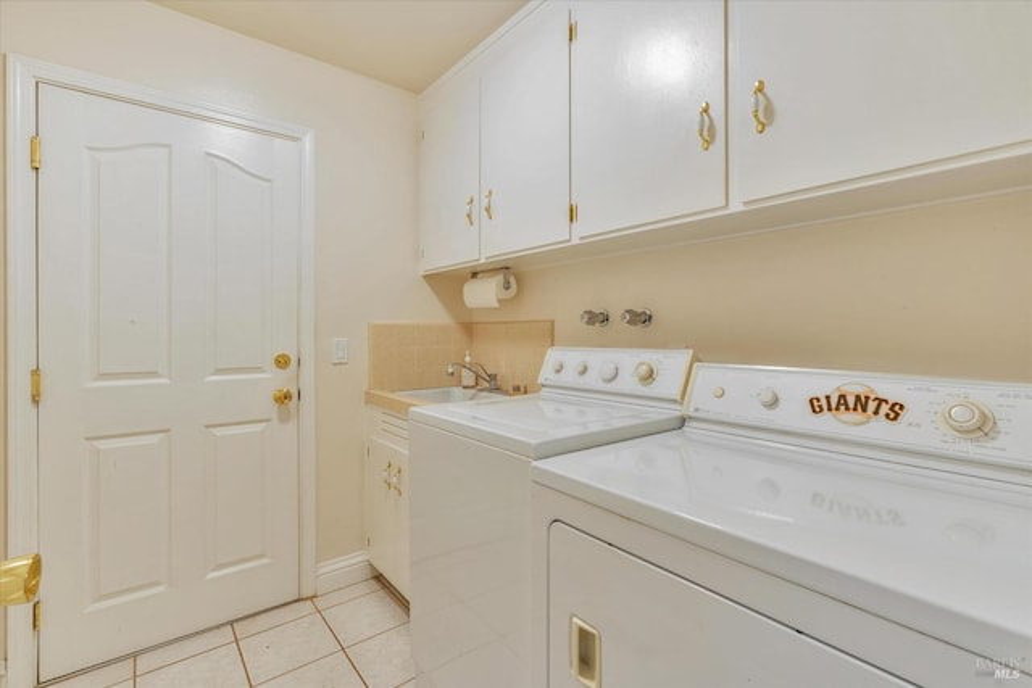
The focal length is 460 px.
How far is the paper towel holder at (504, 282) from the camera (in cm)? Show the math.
Opposite edges: (471, 273), (511, 286)
True size ≈ 19.9 cm
Size in the image = √((511 - 471)² + (286 - 273)²) = 42 px
Distance from the camera = focal length × true size / size in the image = 460 × 19.9 / 42 = 218.0 cm
